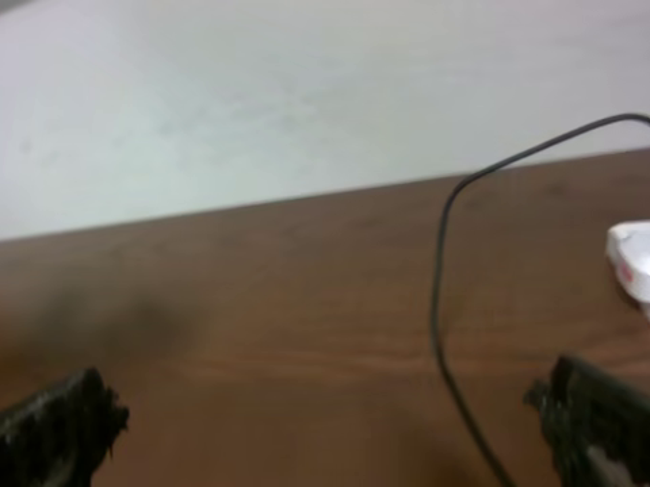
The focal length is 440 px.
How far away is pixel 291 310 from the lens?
44.5 centimetres

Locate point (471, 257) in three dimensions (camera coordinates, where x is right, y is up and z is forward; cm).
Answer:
(14.5, -1.4, 43.6)

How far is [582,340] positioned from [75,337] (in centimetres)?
52.4

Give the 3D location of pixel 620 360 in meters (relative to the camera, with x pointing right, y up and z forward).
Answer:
(0.200, -0.079, 0.298)

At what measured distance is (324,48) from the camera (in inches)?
21.60

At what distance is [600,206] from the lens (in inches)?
17.69

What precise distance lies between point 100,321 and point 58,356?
5.8cm

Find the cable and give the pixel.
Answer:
[436,298]

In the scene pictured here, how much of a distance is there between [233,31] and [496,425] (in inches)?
20.93

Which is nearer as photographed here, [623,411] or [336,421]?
[623,411]

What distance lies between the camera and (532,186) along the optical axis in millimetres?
519

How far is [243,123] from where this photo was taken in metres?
0.631

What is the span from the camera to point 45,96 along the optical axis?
68.5 centimetres

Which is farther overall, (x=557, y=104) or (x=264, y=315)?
(x=557, y=104)

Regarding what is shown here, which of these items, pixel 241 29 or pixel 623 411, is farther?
pixel 241 29

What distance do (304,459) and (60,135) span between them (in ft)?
2.237

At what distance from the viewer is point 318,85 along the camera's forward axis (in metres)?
0.576

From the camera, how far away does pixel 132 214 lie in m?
0.776
